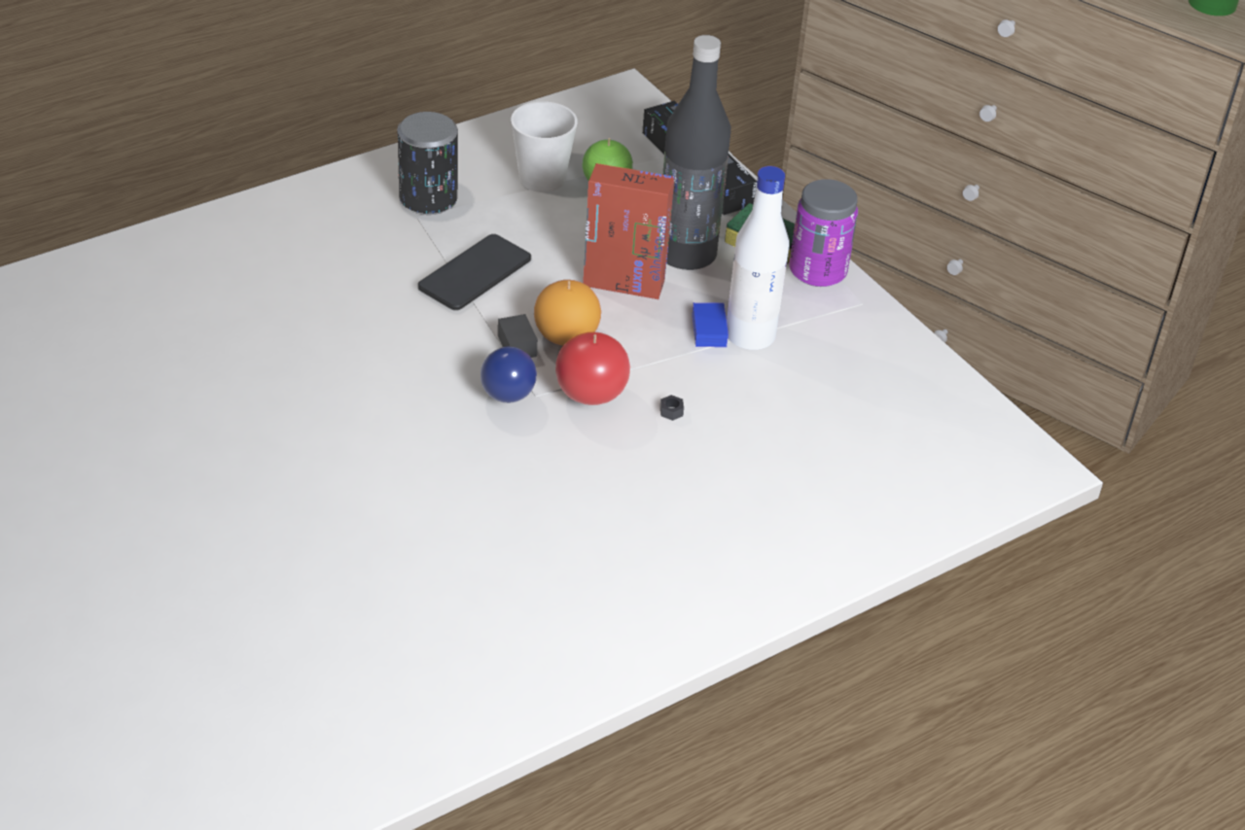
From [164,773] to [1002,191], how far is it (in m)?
2.06

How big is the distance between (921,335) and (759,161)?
1.88 meters

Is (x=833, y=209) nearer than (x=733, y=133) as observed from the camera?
Yes

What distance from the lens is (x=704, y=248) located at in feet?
8.02

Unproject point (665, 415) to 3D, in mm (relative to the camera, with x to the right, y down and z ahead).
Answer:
(49, 1, 2262)

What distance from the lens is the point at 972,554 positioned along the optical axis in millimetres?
2160

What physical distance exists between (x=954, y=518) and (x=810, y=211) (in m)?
0.43

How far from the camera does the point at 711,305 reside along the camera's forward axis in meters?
2.38

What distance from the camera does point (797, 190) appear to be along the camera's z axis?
3744mm

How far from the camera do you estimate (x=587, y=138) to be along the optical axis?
8.724ft

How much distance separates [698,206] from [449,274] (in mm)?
310

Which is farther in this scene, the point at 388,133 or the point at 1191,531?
the point at 388,133

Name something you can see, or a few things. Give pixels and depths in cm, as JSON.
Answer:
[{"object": "nut", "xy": [674, 411], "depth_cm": 225.4}, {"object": "bottle", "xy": [759, 266], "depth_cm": 227.5}]

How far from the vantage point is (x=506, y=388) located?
222.9 cm

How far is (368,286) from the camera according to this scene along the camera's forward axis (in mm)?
2407

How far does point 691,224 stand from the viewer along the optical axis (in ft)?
7.92

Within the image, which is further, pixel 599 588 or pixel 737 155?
pixel 737 155

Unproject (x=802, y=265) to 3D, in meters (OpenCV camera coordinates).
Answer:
(0.219, -0.181, 2.434)
